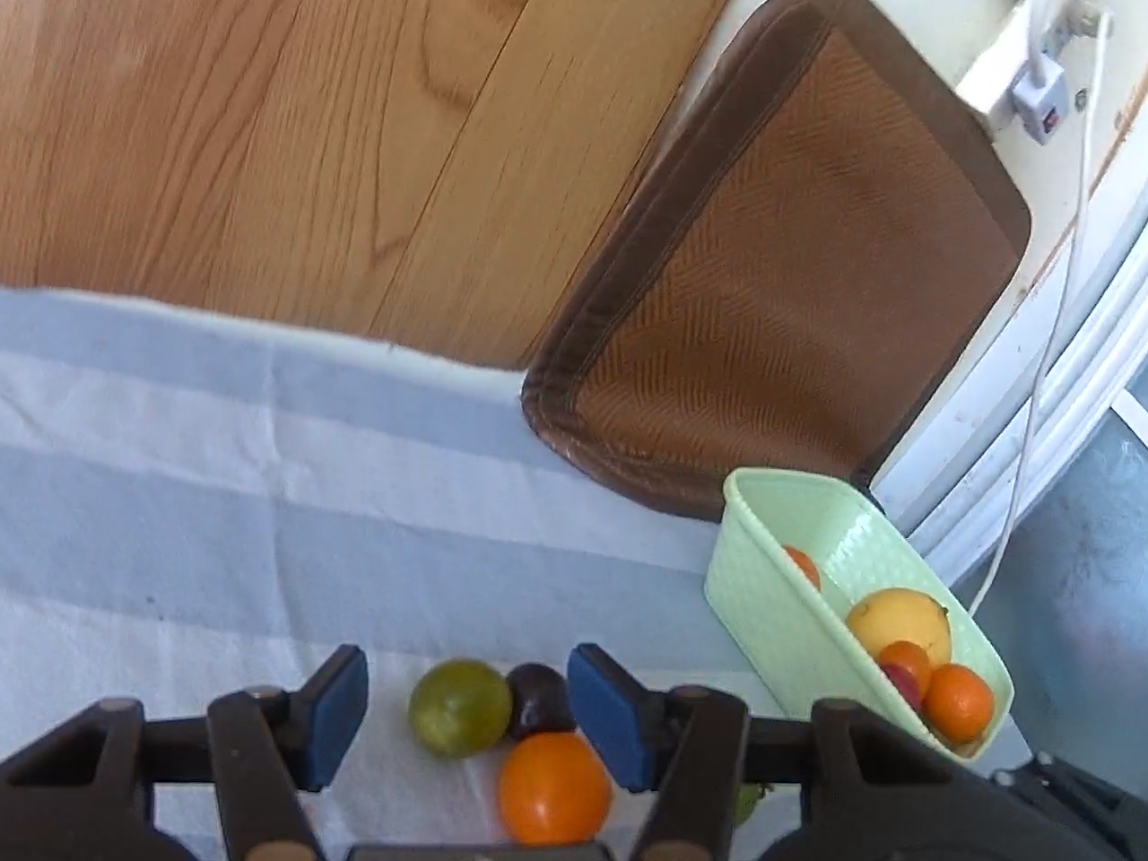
Query: To swap the dark fruit at (538,691) and the orange tomato at (956,703), which way should someone at the camera slide the dark fruit at (538,691), right or left?
Result: Right.
Query: Suppose another picture is butted against this photo's right edge. Is the orange tomato at (956,703) nearer that shared border than the opposite edge?
Result: Yes.
